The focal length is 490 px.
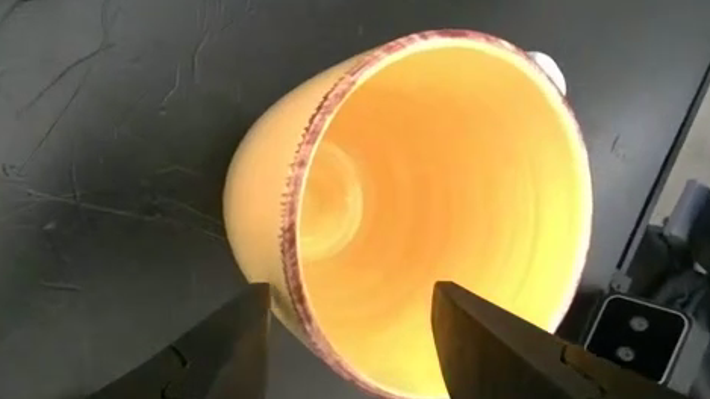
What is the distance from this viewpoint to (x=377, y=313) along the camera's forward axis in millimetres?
152

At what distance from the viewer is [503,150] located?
138mm

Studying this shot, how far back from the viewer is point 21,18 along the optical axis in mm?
144

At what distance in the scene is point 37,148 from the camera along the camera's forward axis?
0.15 m

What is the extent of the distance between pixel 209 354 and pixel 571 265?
0.10m

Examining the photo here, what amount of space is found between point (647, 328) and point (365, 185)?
18.5cm

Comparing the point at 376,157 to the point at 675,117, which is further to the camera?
the point at 675,117

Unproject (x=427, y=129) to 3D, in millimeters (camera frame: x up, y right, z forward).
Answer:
(21, 22, 153)

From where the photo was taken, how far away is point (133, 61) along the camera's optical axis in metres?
0.17

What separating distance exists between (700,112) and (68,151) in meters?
0.37

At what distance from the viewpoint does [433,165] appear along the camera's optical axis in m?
0.16

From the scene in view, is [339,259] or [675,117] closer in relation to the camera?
[339,259]

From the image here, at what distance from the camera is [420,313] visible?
0.479ft

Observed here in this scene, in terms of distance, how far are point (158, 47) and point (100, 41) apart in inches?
0.76

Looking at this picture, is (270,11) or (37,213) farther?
(270,11)

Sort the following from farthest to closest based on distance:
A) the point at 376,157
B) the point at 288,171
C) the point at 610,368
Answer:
the point at 376,157
the point at 288,171
the point at 610,368

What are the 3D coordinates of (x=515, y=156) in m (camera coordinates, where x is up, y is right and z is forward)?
(0.011, 0.043, 0.136)

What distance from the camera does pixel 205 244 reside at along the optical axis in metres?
0.18

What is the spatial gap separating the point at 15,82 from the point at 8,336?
3.12 inches

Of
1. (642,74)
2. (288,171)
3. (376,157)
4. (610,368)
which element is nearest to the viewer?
(610,368)

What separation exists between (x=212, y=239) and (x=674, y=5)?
30.9cm

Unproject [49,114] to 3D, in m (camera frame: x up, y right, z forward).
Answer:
(0.027, -0.097, 0.148)

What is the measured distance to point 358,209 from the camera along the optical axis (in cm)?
19.1
